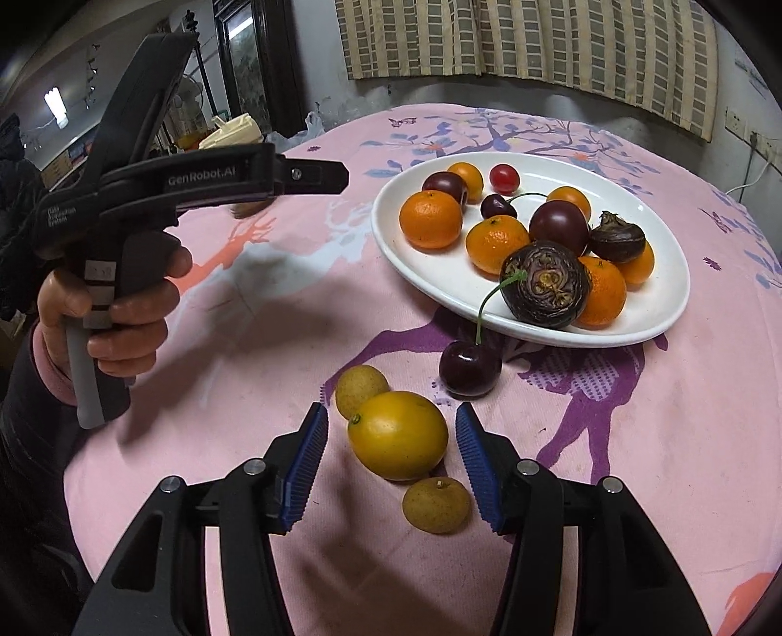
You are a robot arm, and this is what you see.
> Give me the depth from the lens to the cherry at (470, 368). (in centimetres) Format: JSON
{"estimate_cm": 13.3}
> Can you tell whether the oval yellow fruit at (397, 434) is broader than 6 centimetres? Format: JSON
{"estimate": false}
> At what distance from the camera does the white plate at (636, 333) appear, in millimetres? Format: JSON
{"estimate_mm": 112}
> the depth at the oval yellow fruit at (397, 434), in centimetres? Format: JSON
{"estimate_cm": 10.5}
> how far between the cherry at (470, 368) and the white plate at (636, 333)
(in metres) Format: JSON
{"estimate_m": 0.088}
